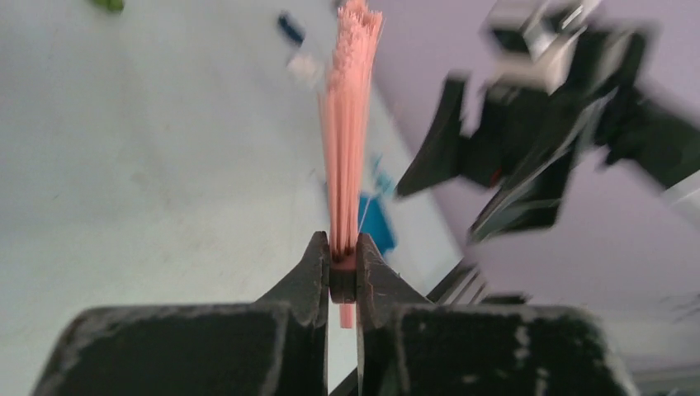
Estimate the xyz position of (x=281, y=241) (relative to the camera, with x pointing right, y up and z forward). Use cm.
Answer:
(-8.3, -4.9, 41.4)

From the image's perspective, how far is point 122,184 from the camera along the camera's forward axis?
30.5 centimetres

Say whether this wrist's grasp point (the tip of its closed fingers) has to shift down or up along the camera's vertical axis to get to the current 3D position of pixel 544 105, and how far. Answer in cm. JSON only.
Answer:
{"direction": "up", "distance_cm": 8.9}

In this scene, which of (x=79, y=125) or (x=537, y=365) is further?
(x=79, y=125)

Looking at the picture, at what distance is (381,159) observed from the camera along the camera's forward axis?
70.1 centimetres

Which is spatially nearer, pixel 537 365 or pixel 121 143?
pixel 537 365

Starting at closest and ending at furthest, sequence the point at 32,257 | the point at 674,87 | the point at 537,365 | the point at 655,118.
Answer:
1. the point at 537,365
2. the point at 32,257
3. the point at 655,118
4. the point at 674,87

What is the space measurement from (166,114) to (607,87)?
1.366ft

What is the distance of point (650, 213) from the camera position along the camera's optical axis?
63.2 centimetres

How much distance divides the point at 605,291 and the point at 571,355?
830 mm

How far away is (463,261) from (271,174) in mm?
546

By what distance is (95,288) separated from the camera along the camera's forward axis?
0.845 feet

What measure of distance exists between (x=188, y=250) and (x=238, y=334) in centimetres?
32.5

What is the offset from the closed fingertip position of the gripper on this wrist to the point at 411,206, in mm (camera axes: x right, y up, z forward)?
(122, 3, 566)

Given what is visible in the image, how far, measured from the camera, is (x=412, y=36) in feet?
2.677

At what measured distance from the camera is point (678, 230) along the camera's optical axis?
613 mm

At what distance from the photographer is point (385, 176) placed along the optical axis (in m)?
0.679

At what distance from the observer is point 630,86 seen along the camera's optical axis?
299 mm

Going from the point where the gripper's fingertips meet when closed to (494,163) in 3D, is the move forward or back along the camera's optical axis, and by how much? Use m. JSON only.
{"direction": "forward", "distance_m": 0.164}

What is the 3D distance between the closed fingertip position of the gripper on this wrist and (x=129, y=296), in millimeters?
218

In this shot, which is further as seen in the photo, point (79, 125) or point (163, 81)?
point (163, 81)

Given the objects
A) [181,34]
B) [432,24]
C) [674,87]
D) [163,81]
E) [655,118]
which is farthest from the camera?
[432,24]

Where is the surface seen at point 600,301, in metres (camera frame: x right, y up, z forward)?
(0.493, -0.203, 0.696)

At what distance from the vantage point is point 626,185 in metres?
0.646

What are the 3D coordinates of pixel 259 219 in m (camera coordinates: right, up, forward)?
(-0.105, -0.022, 0.404)

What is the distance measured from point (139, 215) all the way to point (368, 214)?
0.344 meters

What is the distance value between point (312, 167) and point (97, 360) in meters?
0.493
